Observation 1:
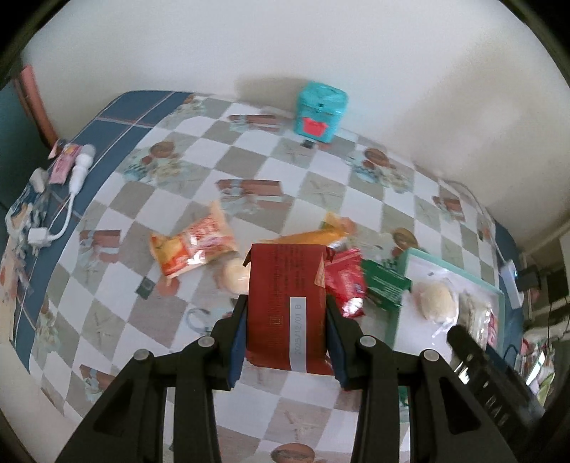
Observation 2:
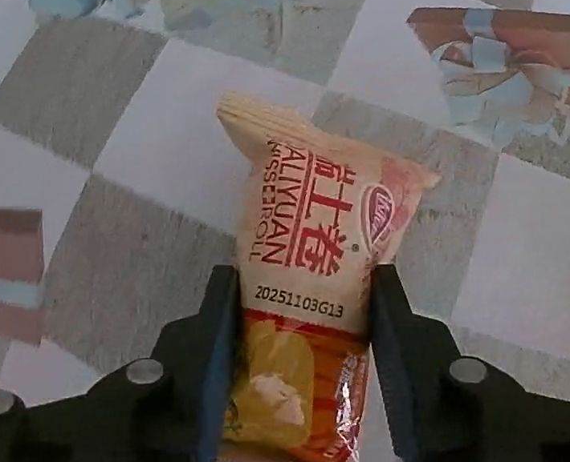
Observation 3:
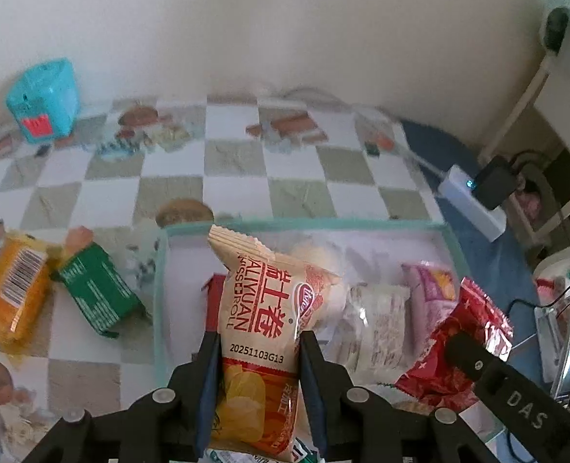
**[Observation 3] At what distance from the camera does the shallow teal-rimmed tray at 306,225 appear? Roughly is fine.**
Around 10 inches

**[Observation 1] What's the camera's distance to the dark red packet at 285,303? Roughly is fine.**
Around 4 inches

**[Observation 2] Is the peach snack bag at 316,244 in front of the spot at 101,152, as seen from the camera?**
Yes

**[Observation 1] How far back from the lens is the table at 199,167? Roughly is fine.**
Around 12 inches

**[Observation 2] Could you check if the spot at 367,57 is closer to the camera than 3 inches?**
No

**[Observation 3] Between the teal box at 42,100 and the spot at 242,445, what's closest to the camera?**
The spot at 242,445

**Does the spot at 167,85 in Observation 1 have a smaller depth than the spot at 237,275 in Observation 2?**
No

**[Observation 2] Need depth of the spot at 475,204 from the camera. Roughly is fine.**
Around 6 inches

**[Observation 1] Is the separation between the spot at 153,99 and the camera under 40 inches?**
Yes

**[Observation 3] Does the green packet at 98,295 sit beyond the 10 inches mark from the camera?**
No

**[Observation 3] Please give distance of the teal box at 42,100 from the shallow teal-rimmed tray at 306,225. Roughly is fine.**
Around 13 inches

